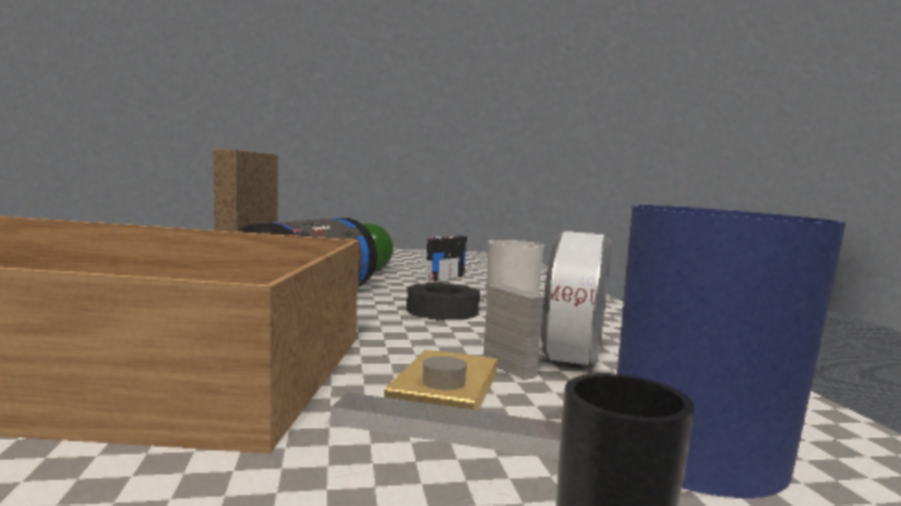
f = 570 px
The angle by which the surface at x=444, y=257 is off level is 90°.
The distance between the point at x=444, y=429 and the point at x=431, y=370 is 4 centimeters.
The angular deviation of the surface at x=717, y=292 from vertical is 1°.
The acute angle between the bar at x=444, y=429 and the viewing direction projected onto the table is 77°.
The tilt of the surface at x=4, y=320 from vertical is 0°.
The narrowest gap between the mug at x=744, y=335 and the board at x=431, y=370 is 7 centimeters.
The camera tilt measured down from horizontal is 8°.
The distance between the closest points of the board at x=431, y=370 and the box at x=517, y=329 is 1 centimeter.
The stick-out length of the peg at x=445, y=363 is 1 centimeter.
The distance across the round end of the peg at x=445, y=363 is 2 centimeters.
